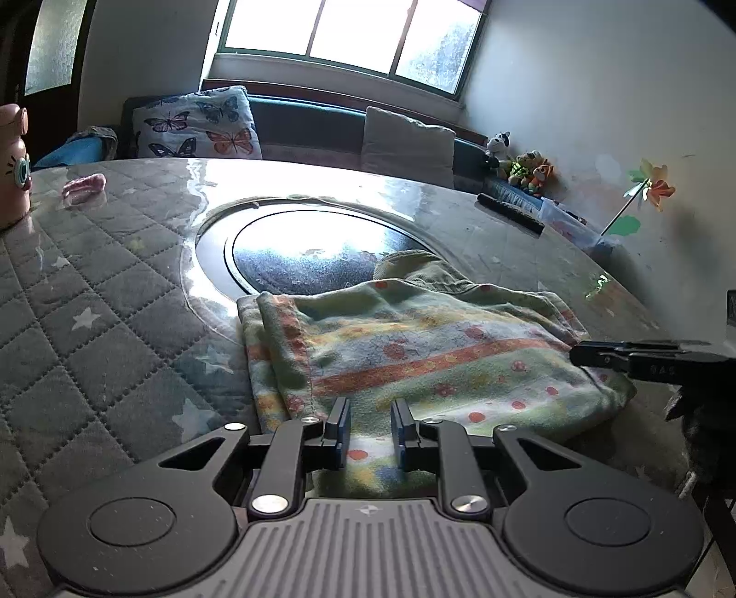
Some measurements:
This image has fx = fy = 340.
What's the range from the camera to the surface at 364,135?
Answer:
In this image, the depth of the surface at 364,135 is roughly 175.9 centimeters.
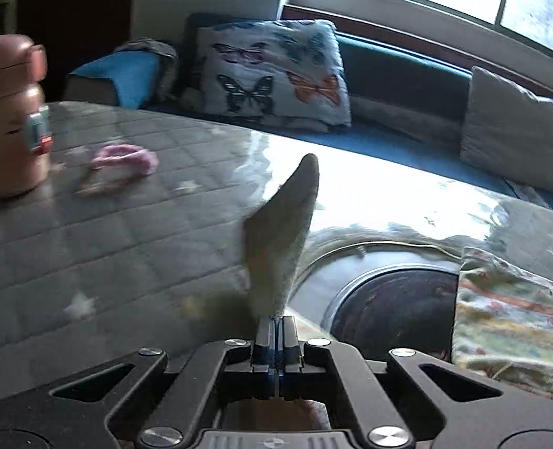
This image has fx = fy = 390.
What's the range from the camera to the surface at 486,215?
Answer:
In this image, the depth of the surface at 486,215 is roughly 46.4 centimeters.
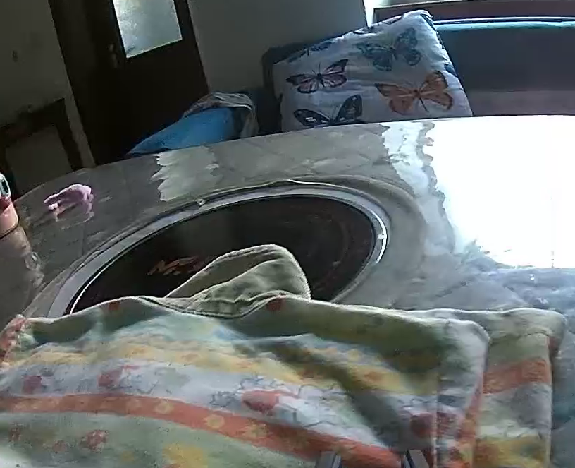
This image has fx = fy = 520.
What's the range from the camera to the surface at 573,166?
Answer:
In this image, the depth of the surface at 573,166 is roughly 39.5 centimeters.
